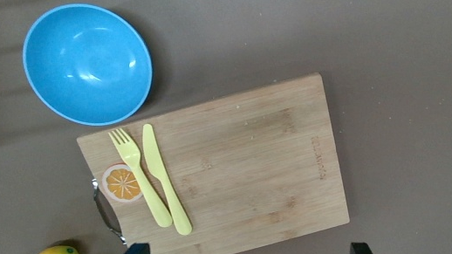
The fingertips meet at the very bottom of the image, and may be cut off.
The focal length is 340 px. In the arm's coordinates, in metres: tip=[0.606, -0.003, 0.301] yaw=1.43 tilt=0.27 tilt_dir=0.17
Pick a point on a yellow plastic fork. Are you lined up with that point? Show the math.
Yellow plastic fork: pixel (128, 151)
Where the gripper would land: (244, 94)
Offset right in the image: about -0.154 m
Offset up in the image: about -0.067 m
Image right, in the arm's axes = (cos(yaw), sin(yaw)) = (cos(1.43), sin(1.43)) = (0.140, 0.990)
Image up, in the arm's axes = (-sin(yaw), cos(yaw)) = (-0.990, 0.140)
Move = offset right * image right + offset up * image up = -0.154 * (0.140, 0.990) + (-0.067) * (-0.990, 0.140) = (0.045, -0.162) m
Goal = tip + move = (0.606, -0.003) + (0.045, -0.162) = (0.651, -0.165) m
Distance to move = sqrt(0.045^2 + (-0.162)^2) = 0.168 m
Lined up (within 0.02 m)? 0.168 >= 0.02, so no
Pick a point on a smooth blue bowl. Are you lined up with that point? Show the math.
Smooth blue bowl: pixel (86, 59)
Where the gripper would land: (244, 94)
Offset right in the image: about -0.187 m
Offset up in the image: about 0.052 m
Image right, in the arm's axes = (cos(yaw), sin(yaw)) = (cos(1.43), sin(1.43)) = (0.140, 0.990)
Image up, in the arm's axes = (-sin(yaw), cos(yaw)) = (-0.990, 0.140)
Move = offset right * image right + offset up * image up = -0.187 * (0.140, 0.990) + 0.052 * (-0.990, 0.140) = (-0.078, -0.178) m
Goal = tip + move = (0.606, -0.003) + (-0.078, -0.178) = (0.528, -0.181) m
Distance to move = sqrt((-0.078)^2 + (-0.178)^2) = 0.194 m
Lined up (within 0.02 m)? 0.194 >= 0.02, so no
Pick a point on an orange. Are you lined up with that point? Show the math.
Orange: pixel (121, 188)
Where the gripper would land: (244, 94)
Offset right in the image: about -0.172 m
Offset up in the image: about -0.121 m
Image right, in the arm's axes = (cos(yaw), sin(yaw)) = (cos(1.43), sin(1.43)) = (0.140, 0.990)
Image up, in the arm's axes = (-sin(yaw), cos(yaw)) = (-0.990, 0.140)
Move = offset right * image right + offset up * image up = -0.172 * (0.140, 0.990) + (-0.121) * (-0.990, 0.140) = (0.096, -0.187) m
Goal = tip + move = (0.606, -0.003) + (0.096, -0.187) = (0.702, -0.190) m
Distance to move = sqrt(0.096^2 + (-0.187)^2) = 0.210 m
Lined up (within 0.02 m)? 0.210 >= 0.02, so no
